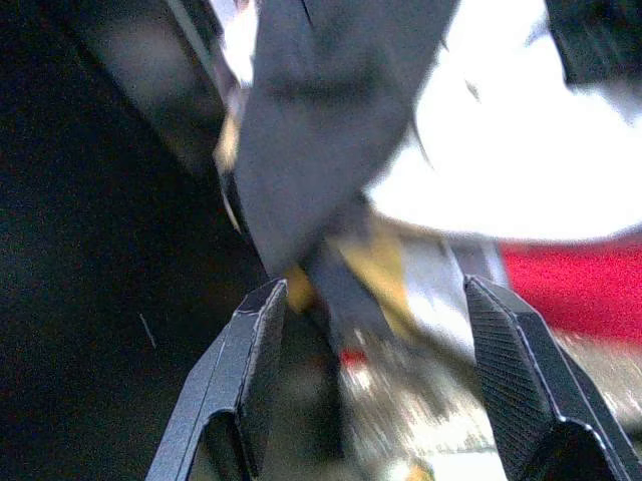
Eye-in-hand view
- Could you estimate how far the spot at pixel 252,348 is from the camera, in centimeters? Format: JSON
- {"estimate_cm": 8.1}
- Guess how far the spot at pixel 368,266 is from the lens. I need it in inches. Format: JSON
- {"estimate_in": 8.9}
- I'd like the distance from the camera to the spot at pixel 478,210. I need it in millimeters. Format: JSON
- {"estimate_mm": 185}
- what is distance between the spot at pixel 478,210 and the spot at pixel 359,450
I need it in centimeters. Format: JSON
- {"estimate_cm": 36.8}
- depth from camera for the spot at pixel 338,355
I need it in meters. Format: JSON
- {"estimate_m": 0.505}
